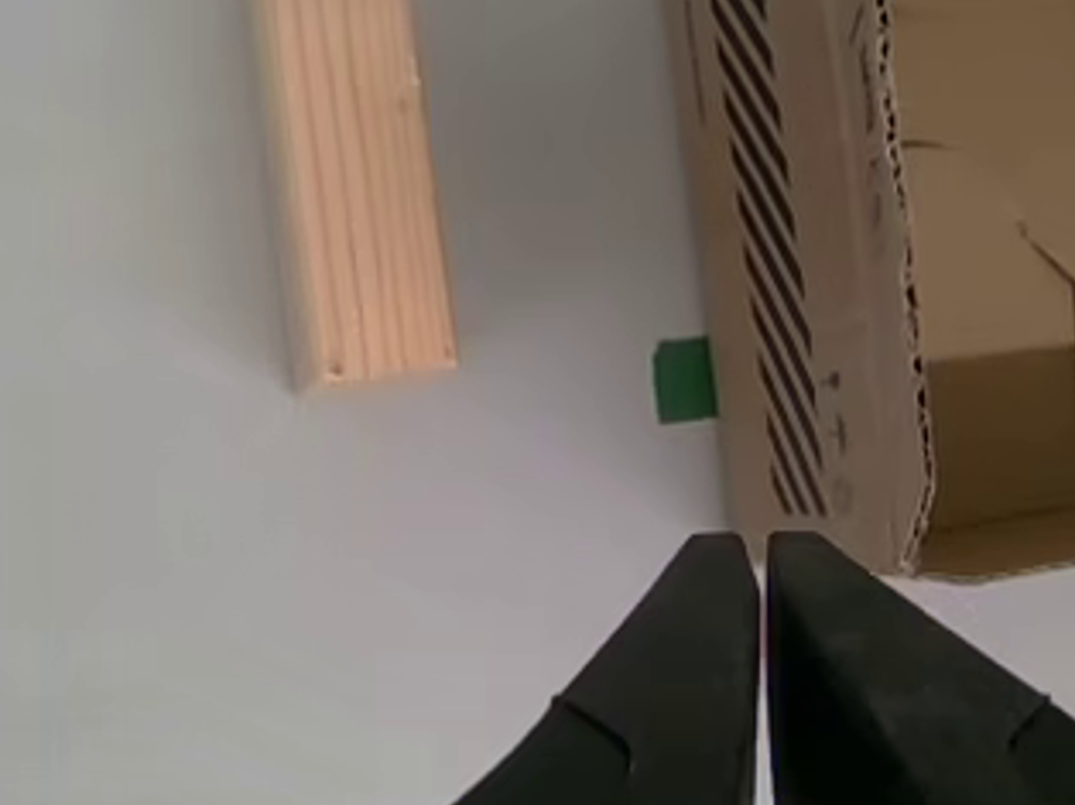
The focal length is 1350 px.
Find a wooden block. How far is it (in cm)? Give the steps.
Location: (333, 11)
Endpoints: (272, 140), (425, 122)
Size in pixels = √((425 - 272)² + (140 - 122)²) = 154 px
Real size ≈ 3.8 cm
Distance from the camera = focal length · real size / size in pixels = 1350 · 3.8 / 154 = 33.3 cm
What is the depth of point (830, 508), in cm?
34.8
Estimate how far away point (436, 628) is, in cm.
39.1
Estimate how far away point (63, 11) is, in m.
0.374
